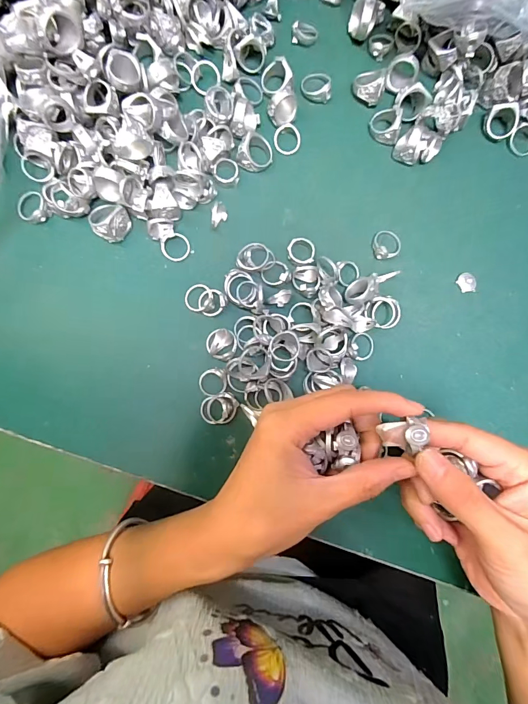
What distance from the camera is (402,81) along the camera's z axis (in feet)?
1.04

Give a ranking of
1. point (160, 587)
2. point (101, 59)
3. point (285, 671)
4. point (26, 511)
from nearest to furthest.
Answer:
1. point (285, 671)
2. point (160, 587)
3. point (101, 59)
4. point (26, 511)

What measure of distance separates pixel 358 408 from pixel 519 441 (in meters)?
0.20

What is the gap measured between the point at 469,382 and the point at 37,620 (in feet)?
1.15

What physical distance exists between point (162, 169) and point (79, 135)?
0.204 ft

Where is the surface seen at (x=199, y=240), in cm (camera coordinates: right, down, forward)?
(-5.1, -8.8, 29.7)

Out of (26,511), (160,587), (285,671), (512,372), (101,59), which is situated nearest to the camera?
(285,671)

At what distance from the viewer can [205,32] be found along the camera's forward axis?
0.975ft

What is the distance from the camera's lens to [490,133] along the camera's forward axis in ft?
1.06

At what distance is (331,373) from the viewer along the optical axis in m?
0.29

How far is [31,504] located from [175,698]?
1018 mm

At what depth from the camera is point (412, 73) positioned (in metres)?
0.31

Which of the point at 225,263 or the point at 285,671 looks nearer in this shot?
the point at 285,671

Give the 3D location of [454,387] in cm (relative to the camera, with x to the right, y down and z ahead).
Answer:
(15.2, 2.8, 30.1)

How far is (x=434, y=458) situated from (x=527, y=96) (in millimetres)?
331

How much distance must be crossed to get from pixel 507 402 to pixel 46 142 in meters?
0.41

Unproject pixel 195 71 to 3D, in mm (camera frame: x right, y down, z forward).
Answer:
(-55, -225, 302)

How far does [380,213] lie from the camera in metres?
0.31

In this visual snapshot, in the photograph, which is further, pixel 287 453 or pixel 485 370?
pixel 485 370

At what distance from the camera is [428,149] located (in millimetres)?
315

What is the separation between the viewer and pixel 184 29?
300 millimetres

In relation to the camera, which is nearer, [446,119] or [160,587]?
[160,587]

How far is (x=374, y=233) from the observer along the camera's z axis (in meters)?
0.31
